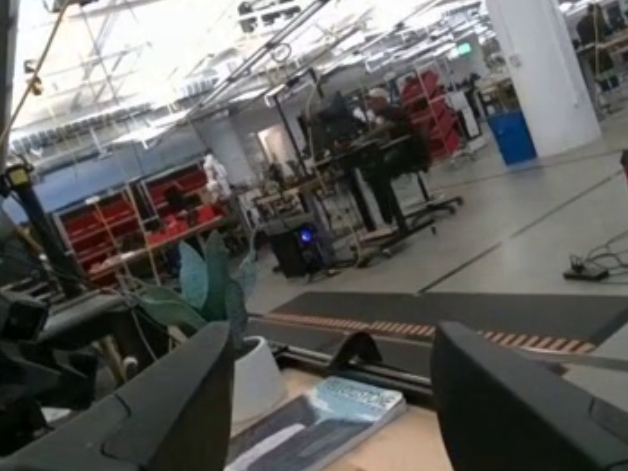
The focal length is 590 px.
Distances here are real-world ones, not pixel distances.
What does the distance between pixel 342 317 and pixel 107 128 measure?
2.750 m

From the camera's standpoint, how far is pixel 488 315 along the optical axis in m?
3.294

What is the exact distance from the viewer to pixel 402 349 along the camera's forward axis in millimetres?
3195

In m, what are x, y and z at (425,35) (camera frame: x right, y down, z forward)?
(1.060, -1.923, 5.746)

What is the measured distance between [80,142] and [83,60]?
0.710 metres

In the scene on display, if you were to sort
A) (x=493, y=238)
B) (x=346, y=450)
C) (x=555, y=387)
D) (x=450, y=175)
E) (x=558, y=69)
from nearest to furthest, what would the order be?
(x=555, y=387) → (x=346, y=450) → (x=493, y=238) → (x=558, y=69) → (x=450, y=175)

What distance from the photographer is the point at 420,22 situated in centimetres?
571.2

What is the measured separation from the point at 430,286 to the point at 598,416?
4.069m

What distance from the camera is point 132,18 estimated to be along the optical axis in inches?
200.05

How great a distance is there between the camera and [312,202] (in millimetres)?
5399

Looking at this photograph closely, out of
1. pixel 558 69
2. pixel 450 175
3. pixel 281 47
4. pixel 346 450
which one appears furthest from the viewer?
pixel 450 175

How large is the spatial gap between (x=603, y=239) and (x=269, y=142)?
9.812ft

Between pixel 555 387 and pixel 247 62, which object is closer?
pixel 555 387

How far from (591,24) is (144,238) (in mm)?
4288

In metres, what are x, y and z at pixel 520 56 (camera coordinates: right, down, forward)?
(1.752, -1.521, 5.134)

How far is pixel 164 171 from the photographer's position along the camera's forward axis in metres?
5.288

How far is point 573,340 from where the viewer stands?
8.753 ft

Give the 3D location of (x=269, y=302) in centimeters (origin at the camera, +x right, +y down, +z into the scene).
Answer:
(-40.2, 59.5, 513.9)

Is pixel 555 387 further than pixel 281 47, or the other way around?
pixel 281 47

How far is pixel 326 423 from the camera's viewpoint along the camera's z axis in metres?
0.605

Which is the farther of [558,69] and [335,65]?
[335,65]

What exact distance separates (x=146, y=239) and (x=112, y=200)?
0.464 m

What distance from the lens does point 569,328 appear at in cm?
279.8
